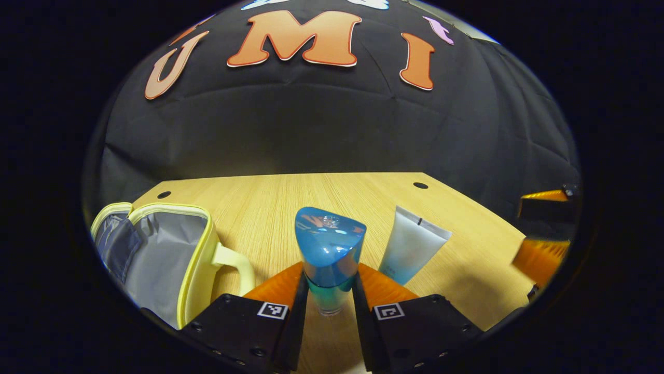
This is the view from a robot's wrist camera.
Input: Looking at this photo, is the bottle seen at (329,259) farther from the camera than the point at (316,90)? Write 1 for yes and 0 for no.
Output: 0
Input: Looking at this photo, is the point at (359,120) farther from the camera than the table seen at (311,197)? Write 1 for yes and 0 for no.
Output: 1
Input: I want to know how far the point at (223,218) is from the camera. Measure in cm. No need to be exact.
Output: 30cm
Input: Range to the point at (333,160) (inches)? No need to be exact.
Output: 22in
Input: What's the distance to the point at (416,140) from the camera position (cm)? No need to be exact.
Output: 58cm
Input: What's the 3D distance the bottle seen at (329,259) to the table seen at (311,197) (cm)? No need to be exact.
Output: 34cm
